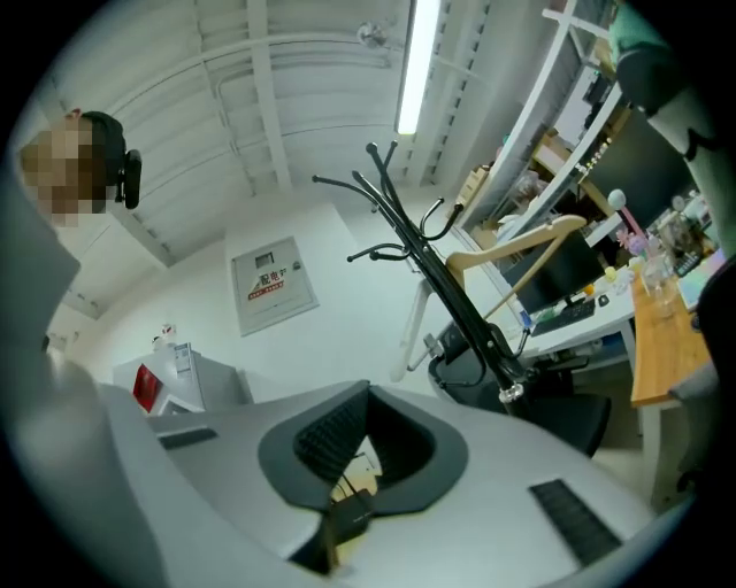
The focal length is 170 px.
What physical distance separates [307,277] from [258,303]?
33.8cm

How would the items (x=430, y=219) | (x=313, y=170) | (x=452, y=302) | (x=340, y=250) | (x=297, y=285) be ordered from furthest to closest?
1. (x=430, y=219)
2. (x=313, y=170)
3. (x=340, y=250)
4. (x=297, y=285)
5. (x=452, y=302)

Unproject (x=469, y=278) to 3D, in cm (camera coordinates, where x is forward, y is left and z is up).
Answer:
(143.5, -93.5, 10.5)

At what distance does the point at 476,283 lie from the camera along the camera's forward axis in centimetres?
142.0

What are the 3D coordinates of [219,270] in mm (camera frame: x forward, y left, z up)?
(1177, 1210, 161)

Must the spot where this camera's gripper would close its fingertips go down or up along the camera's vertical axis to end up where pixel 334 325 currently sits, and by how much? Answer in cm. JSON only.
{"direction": "down", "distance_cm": 14.0}

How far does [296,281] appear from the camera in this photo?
1.017m

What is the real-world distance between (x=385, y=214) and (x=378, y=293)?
24.90 inches

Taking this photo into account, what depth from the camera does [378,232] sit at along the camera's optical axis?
1569mm

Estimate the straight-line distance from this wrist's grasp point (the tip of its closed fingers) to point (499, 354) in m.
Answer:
0.345

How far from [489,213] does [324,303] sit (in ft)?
6.724

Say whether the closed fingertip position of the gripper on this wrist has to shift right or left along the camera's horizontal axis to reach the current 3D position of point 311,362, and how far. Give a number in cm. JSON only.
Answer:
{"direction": "left", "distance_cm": 27.4}

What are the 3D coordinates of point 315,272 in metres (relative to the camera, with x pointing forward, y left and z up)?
(1.061, 0.316, 0.108)

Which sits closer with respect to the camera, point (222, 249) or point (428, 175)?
point (222, 249)

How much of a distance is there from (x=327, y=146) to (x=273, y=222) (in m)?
0.921

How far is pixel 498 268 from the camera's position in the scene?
4.616 feet

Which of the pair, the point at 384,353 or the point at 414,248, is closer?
the point at 414,248

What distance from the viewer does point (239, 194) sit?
1332mm

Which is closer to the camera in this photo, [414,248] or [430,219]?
[414,248]

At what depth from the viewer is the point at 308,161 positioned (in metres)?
1.419

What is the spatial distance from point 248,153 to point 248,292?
3.984 feet

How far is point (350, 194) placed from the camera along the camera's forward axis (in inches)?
71.63

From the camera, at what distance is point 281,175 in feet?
4.106

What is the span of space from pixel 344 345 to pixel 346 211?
133.9cm

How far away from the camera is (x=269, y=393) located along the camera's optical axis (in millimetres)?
733

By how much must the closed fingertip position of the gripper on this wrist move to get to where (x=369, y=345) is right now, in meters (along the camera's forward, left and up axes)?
(0.790, -0.025, -0.240)

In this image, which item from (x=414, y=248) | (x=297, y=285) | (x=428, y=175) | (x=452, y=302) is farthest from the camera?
(x=428, y=175)
